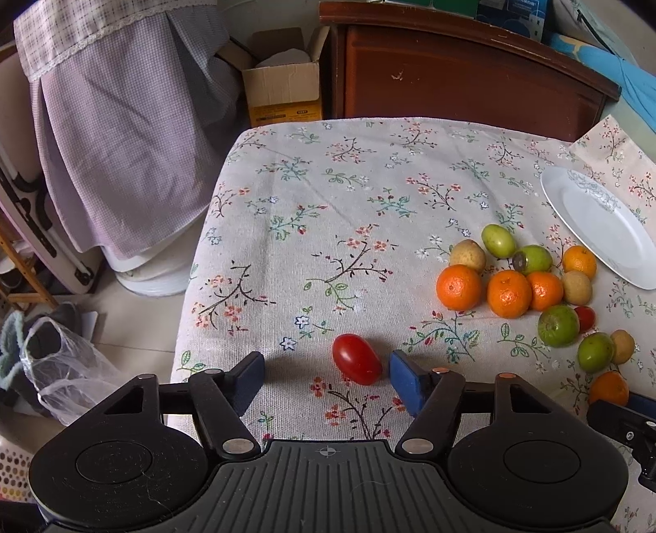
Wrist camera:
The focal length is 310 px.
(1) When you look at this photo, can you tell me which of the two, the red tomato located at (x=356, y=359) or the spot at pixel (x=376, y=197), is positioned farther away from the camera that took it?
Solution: spot at pixel (x=376, y=197)
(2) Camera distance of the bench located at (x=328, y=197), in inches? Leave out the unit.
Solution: 10.3
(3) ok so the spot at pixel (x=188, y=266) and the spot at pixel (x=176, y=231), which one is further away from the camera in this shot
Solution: spot at pixel (x=188, y=266)
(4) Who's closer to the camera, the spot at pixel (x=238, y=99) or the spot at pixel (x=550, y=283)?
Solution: spot at pixel (x=550, y=283)
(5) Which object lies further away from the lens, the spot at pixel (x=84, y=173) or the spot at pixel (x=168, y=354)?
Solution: spot at pixel (x=168, y=354)
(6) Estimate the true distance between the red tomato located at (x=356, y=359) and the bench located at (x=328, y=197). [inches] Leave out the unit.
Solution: 6.3
